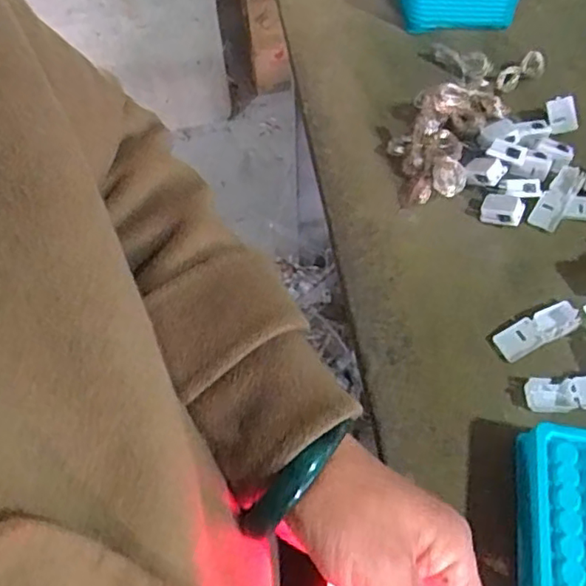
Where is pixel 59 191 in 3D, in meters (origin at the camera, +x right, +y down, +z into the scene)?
(-0.072, -0.031, 0.176)

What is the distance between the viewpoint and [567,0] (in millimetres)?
543

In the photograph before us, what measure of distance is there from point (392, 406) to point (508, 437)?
68 mm

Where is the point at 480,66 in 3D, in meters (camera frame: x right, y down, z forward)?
(0.154, -0.186, 0.478)

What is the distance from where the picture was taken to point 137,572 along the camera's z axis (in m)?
0.20

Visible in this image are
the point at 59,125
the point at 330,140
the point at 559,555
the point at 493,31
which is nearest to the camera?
the point at 59,125

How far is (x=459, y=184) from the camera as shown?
420mm

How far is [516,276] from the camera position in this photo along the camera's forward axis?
0.41 meters

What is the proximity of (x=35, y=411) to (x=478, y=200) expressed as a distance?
13.51 inches

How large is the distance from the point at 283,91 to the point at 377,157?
0.98 meters

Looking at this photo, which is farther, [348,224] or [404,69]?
[404,69]

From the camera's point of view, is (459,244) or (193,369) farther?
(459,244)

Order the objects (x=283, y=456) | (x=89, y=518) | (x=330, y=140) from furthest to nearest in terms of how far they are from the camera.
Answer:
(x=330, y=140), (x=283, y=456), (x=89, y=518)

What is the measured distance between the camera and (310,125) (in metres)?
0.47

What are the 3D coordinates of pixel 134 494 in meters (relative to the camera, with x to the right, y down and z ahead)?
(-0.053, 0.067, 0.201)

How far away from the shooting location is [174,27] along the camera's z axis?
1128 mm

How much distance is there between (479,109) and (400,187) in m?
0.09

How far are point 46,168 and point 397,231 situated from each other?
0.963ft

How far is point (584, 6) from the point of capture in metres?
0.53

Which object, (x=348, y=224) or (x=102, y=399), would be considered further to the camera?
(x=348, y=224)

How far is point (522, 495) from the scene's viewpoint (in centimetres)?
32.8

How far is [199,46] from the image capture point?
1146mm

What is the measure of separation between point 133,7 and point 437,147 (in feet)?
2.67
